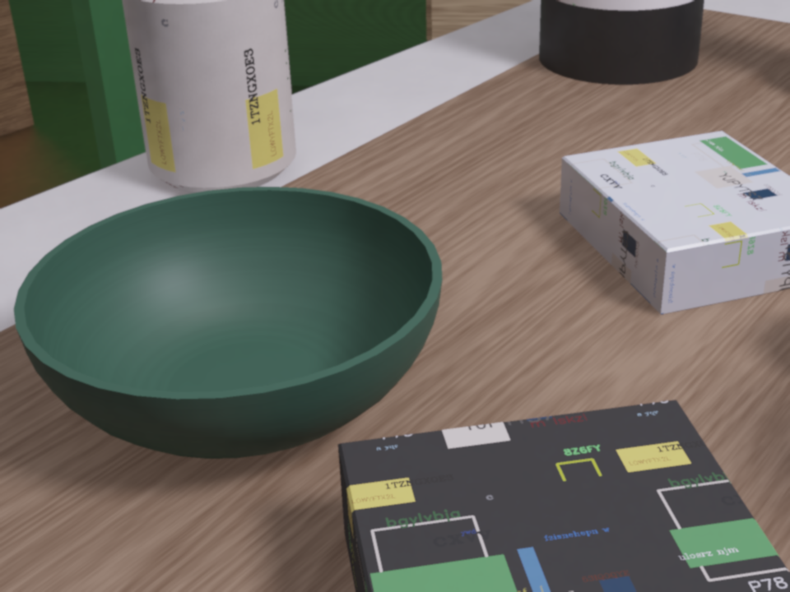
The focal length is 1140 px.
### Work out how much farther point (46, 187) lies from the camera than the bowl at (231, 317) does.
~238.0 cm

### Give the depth of the box at (684, 218) relative to the camera.
~40.9 cm

### What's the z-distance of point (67, 506) from the camera?
~32.5 cm

### How far is point (223, 337) located from the box at (684, 218)?
~16.9 cm

### Identify whichever of point (7, 339) and point (457, 548) lies farther from the camera.
point (7, 339)

### Does the camera see point (240, 442) at a greater distance than point (223, 337)? (Y/N)
N

### Estimate depth: point (252, 376).
~37.1 cm

### Measure point (67, 506) to the bowl at (231, 317), straight line.
~9.8 cm

